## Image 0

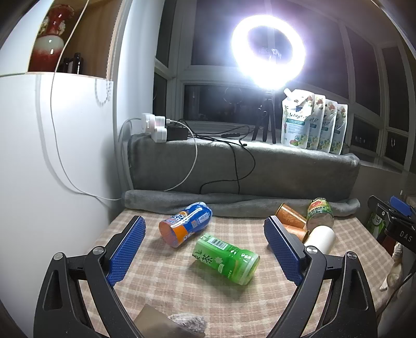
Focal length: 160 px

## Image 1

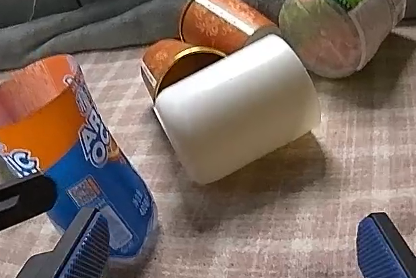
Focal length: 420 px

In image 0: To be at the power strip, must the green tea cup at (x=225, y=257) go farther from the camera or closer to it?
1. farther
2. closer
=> 1
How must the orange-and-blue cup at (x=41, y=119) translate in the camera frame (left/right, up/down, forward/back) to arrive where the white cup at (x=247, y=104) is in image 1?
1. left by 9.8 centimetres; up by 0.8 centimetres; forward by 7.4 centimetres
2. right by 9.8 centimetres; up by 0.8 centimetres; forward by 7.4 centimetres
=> 2
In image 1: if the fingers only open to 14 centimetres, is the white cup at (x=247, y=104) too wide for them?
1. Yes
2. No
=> 2
